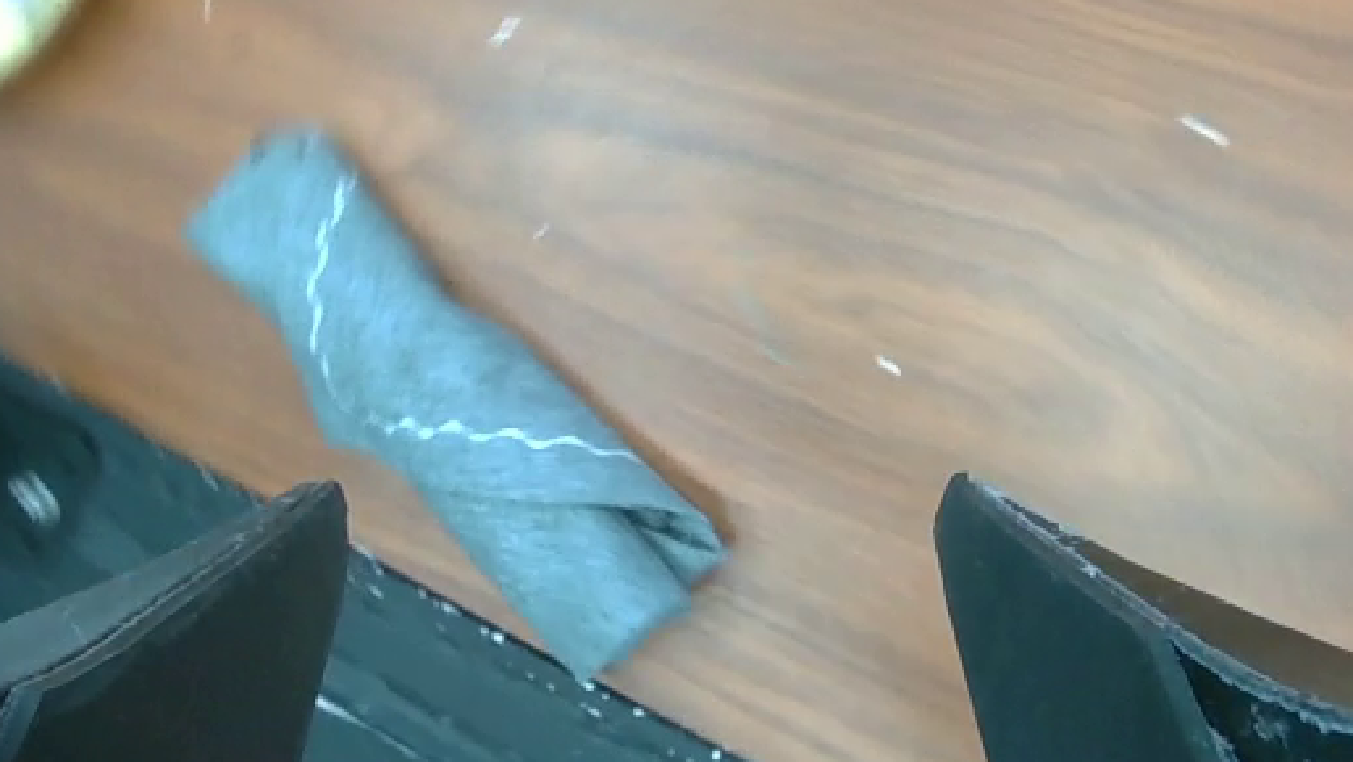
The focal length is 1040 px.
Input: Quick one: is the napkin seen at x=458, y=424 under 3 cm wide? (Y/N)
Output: N
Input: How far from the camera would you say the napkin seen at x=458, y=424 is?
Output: 39.5 cm
